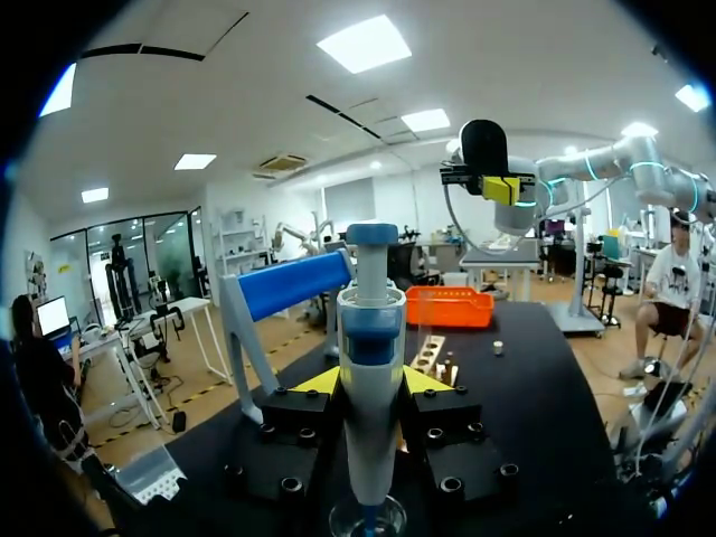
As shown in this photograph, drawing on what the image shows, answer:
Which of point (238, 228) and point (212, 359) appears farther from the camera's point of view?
point (238, 228)

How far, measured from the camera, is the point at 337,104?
2.169 meters

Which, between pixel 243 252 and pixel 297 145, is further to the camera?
pixel 243 252

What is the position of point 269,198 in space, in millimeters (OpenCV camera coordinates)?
(-2433, -1972, 5159)

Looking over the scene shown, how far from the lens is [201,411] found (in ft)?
4.037

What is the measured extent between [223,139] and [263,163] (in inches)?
55.60

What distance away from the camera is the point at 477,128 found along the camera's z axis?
24.9 cm

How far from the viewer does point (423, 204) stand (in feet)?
17.329

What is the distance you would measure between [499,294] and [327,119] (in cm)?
297.6

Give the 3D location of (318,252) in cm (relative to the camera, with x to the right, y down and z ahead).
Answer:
(-66.9, -36.1, 304.2)

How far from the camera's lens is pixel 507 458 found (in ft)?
0.714

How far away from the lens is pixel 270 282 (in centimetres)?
33.2

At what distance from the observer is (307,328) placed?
2.822 m

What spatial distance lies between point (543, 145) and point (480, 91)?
224.9 cm

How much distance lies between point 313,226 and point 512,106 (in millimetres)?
5631

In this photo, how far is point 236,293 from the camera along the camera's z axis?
278 mm

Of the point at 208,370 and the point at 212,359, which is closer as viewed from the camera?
the point at 208,370

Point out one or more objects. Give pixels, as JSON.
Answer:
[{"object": "beaker", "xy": [368, 521]}, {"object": "pipette", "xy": [373, 359]}]
